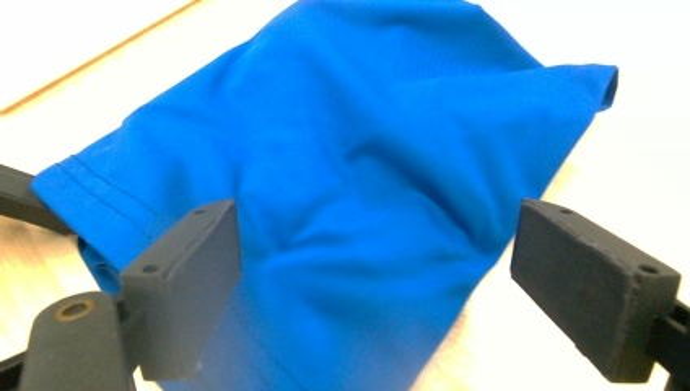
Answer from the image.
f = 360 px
**Question:** Looking at this photo, what's the depth of point (347,72) in centimeters? Digits only.
**Answer:** 16

**Question:** Find the distance between point (61,30) and the camera. Report lengths in centimeters. Digits only.
**Answer:** 22

**Question:** Figure out the depth difference between point (168,140) and the closer point (339,338)
Report lengths in centimeters. Digits only.
**Answer:** 3

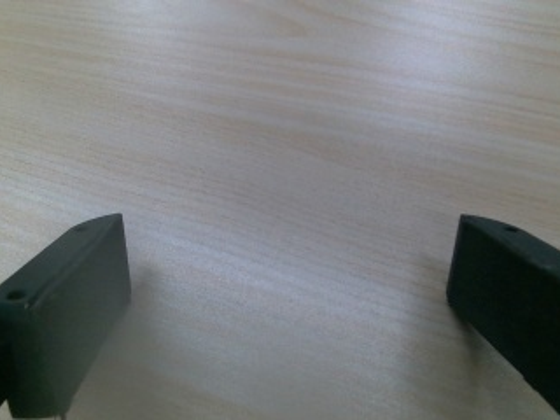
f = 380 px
**Question:** Looking at this photo, what's the depth of point (130,132) in centimeters? Digits only.
**Answer:** 12

**Question:** Find the distance between point (441,303) and the camera. Report lengths in centimeters. Digits only.
**Answer:** 10

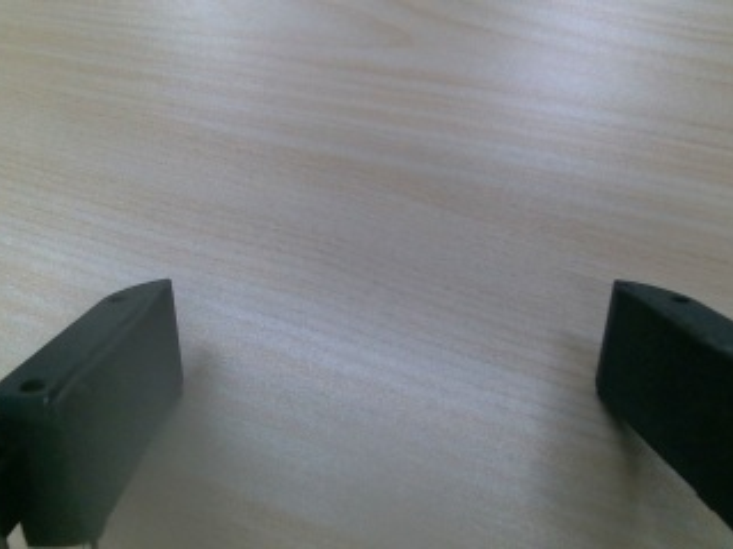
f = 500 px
**Question:** Looking at this photo, what's the depth of point (452,248) in centimeters? Digits only.
**Answer:** 12

**Question:** Find the distance between point (33,211) and the camera. Report lengths in centimeters. Digits only.
**Answer:** 12

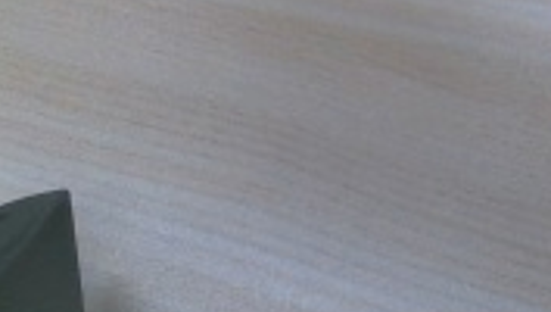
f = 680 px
**Question:** Looking at this photo, what's the depth of point (116,54) in centimeters? Digits only.
**Answer:** 13

**Question:** Find the distance between point (347,117) and the camera. Report lengths in centimeters. Digits only.
**Answer:** 12

